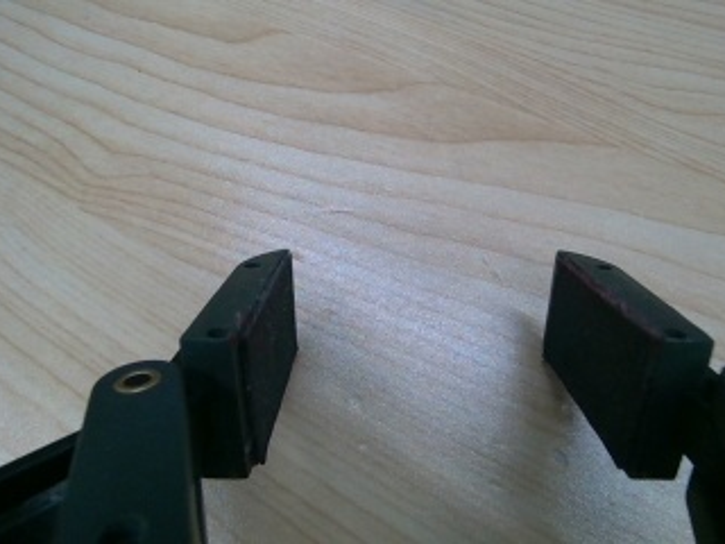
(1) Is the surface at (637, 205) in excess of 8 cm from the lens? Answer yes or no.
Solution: Yes
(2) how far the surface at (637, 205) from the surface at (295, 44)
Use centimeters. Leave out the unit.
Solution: 11.4
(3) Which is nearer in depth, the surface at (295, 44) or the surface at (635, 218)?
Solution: surface at (635, 218)
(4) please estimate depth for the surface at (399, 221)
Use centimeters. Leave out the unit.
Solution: 12.5
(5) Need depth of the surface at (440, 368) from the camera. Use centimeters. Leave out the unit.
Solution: 10.7
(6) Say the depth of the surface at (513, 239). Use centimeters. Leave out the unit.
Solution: 12.2
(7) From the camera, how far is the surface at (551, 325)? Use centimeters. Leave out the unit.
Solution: 10.3
